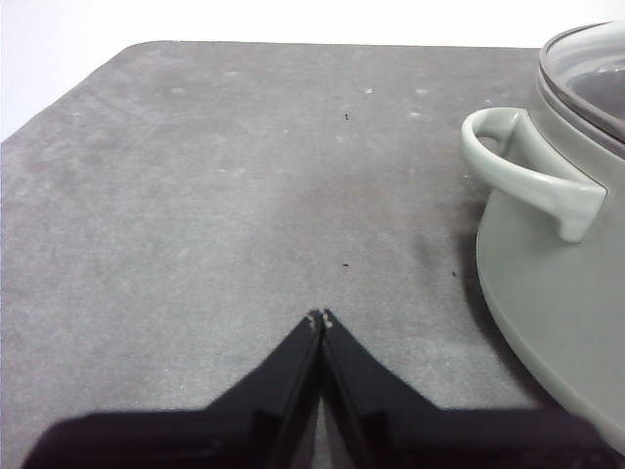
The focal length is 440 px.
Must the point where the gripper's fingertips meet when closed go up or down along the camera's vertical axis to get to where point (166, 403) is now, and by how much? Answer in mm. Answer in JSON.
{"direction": "down", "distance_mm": 57}

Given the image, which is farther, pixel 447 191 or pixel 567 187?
pixel 447 191

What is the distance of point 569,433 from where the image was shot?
5.3 cm

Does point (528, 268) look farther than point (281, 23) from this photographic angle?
No

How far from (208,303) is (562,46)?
24.9cm

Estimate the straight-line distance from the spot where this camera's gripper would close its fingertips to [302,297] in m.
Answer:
0.145

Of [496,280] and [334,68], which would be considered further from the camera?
[334,68]

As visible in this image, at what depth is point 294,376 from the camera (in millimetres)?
90

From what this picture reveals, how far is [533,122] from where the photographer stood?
7.79 inches

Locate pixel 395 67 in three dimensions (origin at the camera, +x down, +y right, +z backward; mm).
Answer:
(-232, 104, -616)

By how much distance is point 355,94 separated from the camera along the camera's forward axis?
542mm

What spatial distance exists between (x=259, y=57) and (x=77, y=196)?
0.387 m

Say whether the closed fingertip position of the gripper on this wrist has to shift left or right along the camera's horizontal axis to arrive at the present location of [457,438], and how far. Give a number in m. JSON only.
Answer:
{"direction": "right", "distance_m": 0.016}

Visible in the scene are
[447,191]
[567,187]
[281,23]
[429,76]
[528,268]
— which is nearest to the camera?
[567,187]

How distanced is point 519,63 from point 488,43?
0.384 ft

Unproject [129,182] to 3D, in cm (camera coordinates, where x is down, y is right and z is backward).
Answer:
(-4.5, -16.4, -38.3)

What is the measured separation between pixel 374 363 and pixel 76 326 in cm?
22.4

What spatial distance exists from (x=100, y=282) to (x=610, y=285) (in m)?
0.277

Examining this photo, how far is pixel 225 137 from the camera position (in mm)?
452

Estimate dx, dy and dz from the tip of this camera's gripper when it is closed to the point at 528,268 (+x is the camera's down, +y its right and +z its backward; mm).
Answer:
(-12, 93, -65)

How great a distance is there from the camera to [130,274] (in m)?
0.293

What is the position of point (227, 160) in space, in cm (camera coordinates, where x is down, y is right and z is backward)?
(-6.9, -8.6, -41.3)

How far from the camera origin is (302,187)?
378 millimetres

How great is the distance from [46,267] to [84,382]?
0.106 metres

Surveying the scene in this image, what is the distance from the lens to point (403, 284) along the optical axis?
287 mm

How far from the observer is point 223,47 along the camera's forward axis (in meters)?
0.692

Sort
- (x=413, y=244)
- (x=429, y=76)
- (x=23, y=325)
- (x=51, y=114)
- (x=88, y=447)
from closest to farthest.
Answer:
(x=88, y=447), (x=23, y=325), (x=413, y=244), (x=51, y=114), (x=429, y=76)
